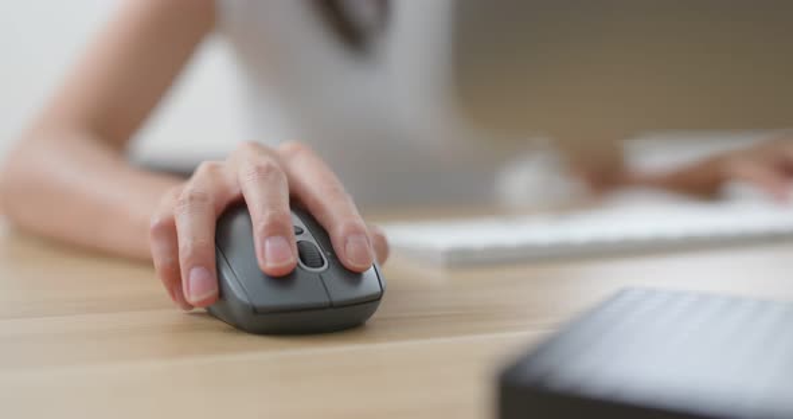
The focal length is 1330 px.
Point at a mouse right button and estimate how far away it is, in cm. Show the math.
Pixel: (352, 286)
Endpoints: (325, 286), (381, 288)
Apparent size = √((381 − 325)² + (288 − 286)²) = 56 px
Actual size ≈ 2.1 cm
Distance = focal length × actual size / apparent size = 1330 × 2.1 / 56 = 49.9 cm
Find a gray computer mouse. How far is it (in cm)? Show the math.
Pixel: (293, 290)
Endpoints: (218, 263), (378, 305)
Apparent size = √((378 − 218)² + (305 − 263)²) = 165 px
Actual size ≈ 6.4 cm
Distance = focal length × actual size / apparent size = 1330 × 6.4 / 165 = 51.6 cm
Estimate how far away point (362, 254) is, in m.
0.526
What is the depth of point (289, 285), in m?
0.508
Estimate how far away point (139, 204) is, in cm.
70.4
